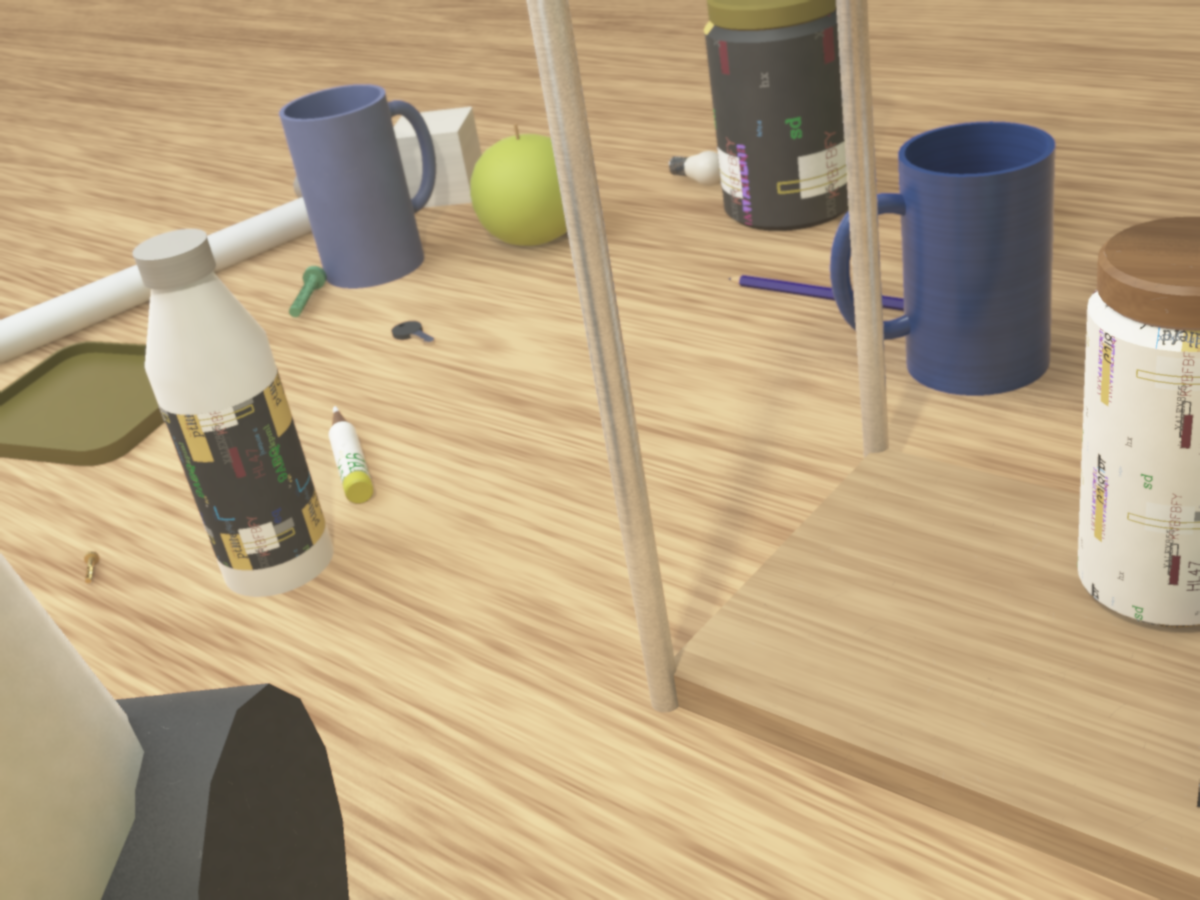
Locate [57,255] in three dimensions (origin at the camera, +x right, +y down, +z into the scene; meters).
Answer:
(-0.415, -0.149, 1.035)

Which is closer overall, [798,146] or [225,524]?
[225,524]

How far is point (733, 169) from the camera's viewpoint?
2.806 feet

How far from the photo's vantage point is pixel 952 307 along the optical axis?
2.104ft

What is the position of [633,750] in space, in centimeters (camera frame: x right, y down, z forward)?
(1.2, 10.9, 49.2)

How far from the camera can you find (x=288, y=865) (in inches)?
13.11

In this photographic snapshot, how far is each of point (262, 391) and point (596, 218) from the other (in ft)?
0.726

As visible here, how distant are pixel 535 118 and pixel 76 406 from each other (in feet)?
1.630

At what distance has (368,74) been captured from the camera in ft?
4.410

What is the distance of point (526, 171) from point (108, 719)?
0.621 metres

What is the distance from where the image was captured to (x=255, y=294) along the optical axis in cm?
91.0

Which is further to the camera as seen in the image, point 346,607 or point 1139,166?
point 1139,166

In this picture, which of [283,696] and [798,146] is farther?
[798,146]

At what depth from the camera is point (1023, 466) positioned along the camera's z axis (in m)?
0.605

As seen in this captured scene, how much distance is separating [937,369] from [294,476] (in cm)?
31.2

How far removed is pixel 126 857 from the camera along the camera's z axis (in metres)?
0.286

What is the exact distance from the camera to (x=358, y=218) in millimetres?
865
